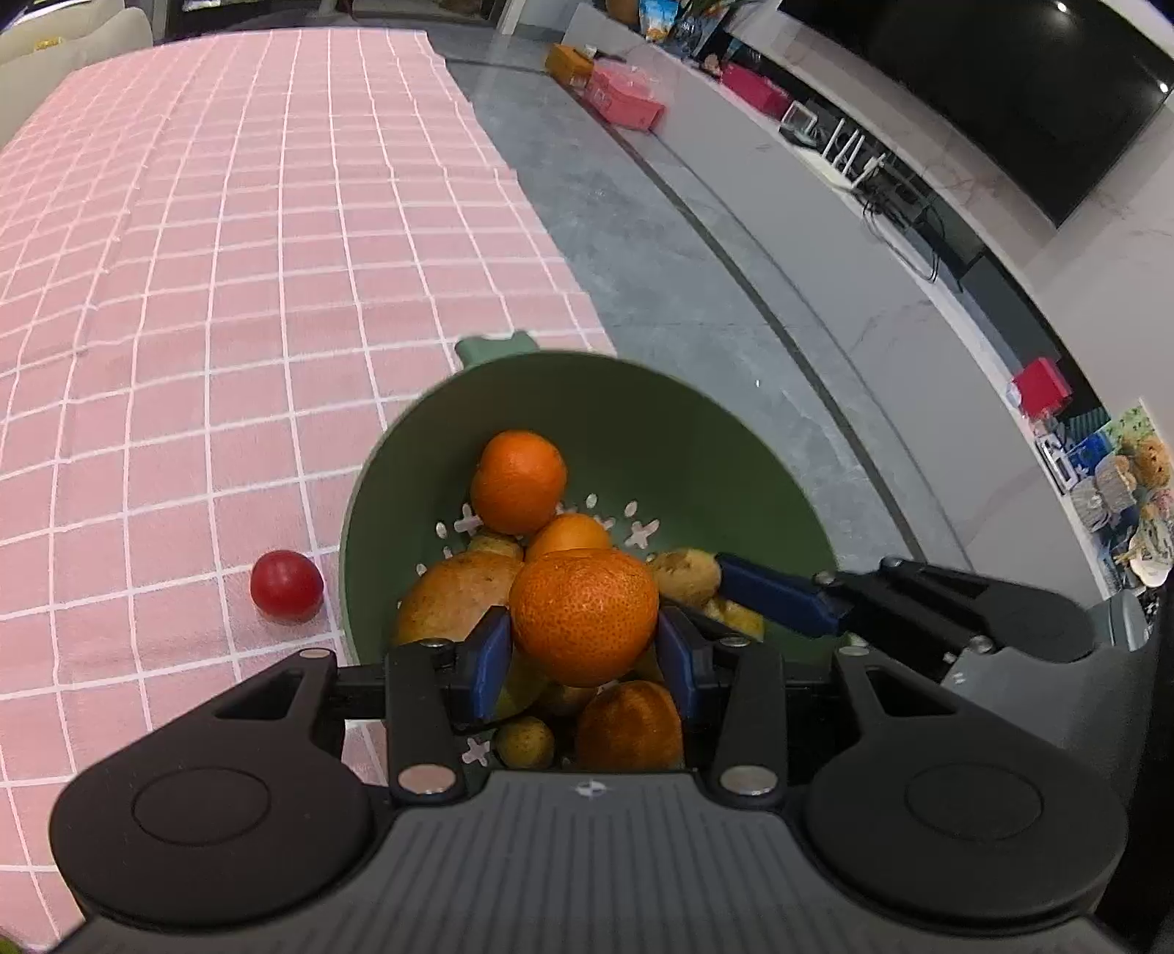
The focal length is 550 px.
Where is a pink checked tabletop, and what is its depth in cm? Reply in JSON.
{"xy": [221, 294], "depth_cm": 26.3}
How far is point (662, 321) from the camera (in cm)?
109.7
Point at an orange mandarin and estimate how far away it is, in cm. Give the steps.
Position in the image: (584, 615)
Edge pixels: (512, 617), (655, 617)
Span in the image = 655 - 512 = 143 px
True span ~ 3.6 cm
Distance from the camera = focal length * true span / span in the image = 550 * 3.6 / 143 = 13.8 cm
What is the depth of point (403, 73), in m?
0.505
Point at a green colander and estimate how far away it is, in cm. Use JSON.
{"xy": [412, 470], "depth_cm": 19.4}
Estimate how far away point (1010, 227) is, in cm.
101.6
